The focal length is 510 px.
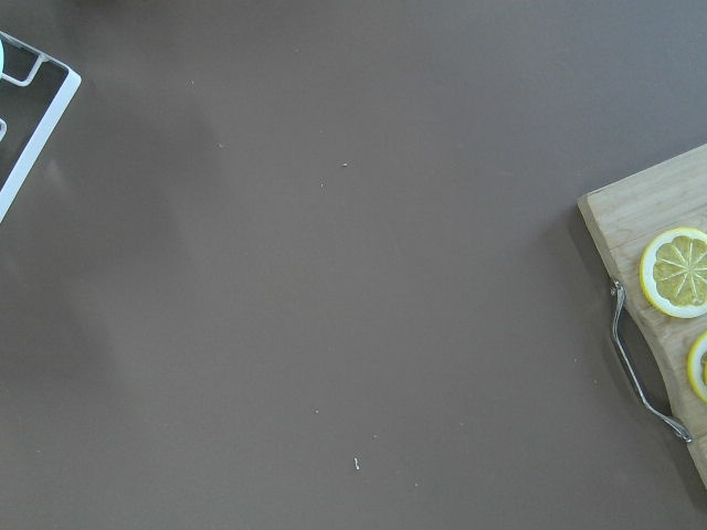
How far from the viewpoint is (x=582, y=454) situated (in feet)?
1.139

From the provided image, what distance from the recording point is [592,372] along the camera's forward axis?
13.85 inches

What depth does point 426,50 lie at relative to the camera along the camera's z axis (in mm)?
373

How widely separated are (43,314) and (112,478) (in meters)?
0.125

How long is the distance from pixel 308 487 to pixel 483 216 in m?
0.222

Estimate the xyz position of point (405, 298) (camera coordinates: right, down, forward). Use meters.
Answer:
(0.036, 0.021, 0.358)

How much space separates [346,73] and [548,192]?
16.8 cm

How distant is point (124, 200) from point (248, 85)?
4.79 inches

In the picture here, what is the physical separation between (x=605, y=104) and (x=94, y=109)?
1.213ft

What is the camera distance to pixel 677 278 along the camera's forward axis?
334mm

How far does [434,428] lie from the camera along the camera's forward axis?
350mm

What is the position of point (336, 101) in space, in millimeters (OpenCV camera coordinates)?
(-13, -121, 371)

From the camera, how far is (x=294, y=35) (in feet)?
1.233

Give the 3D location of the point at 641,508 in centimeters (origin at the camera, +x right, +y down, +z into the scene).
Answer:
(19.3, 16.2, 34.4)

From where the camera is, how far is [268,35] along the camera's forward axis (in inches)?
14.81

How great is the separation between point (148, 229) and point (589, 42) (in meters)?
0.345

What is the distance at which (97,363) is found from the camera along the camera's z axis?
14.12 inches

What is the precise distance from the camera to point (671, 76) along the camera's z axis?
36.8 cm
